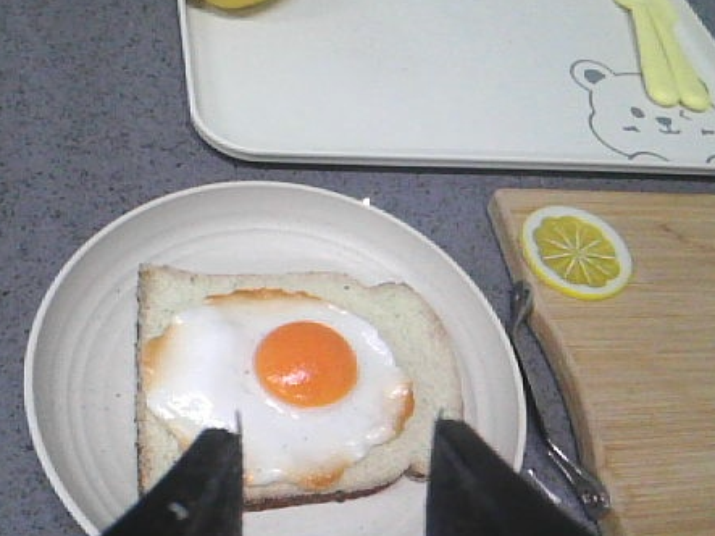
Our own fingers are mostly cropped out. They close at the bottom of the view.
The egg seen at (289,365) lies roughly 20 centimeters from the fingertips.
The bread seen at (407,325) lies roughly 24 centimeters from the fingertips.
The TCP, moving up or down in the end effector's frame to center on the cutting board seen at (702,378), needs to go 10 centimeters down.
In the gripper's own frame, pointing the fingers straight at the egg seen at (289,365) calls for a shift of 1 centimeter to the left and 7 centimeters down.
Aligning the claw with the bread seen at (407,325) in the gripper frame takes 4 centimeters to the right and 6 centimeters down.
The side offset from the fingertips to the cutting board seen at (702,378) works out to 18 centimeters to the right.
